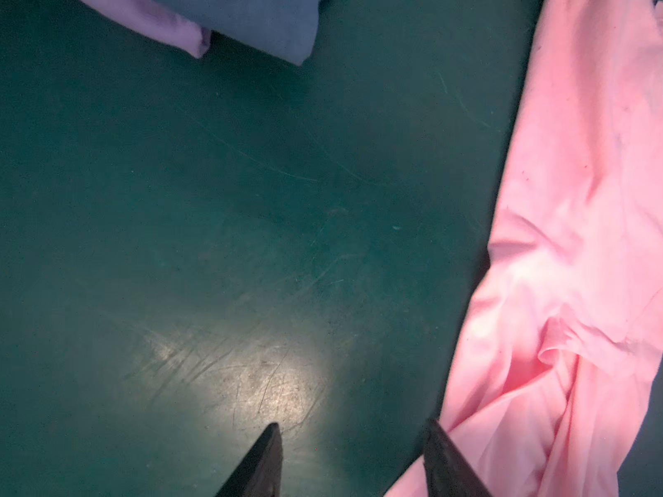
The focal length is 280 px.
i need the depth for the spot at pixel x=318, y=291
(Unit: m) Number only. 0.189
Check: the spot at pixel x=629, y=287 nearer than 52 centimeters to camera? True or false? true
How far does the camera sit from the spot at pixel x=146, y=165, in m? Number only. 0.168
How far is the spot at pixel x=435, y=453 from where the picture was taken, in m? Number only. 0.074
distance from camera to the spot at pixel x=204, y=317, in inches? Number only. 7.2
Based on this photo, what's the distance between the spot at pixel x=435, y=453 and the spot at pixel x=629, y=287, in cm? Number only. 27.2
